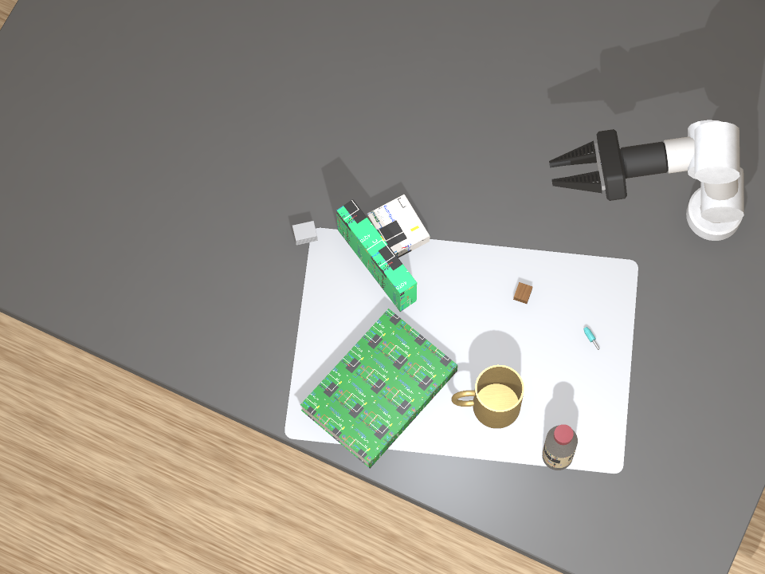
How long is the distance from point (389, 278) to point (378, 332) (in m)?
0.10

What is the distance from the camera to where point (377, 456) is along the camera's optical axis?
324.9 centimetres

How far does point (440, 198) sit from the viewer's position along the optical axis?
342.7cm

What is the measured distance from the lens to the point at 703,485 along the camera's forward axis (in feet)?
10.68

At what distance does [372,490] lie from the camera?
3.99 metres

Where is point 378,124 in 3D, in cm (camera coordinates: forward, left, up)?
(347.4, 0.8, 27.9)

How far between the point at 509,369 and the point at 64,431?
46.47 inches

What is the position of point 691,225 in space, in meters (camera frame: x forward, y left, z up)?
(3.391, -0.518, 0.104)

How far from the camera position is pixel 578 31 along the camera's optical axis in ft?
11.59

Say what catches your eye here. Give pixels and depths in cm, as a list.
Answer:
- block [523,292]: 335.4 cm

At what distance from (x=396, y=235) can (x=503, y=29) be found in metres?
0.44

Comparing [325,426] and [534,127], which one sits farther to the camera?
[534,127]

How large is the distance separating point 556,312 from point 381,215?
1.098 ft

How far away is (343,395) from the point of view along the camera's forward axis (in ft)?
10.74

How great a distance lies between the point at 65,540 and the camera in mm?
3964

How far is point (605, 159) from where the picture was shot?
10.639 ft
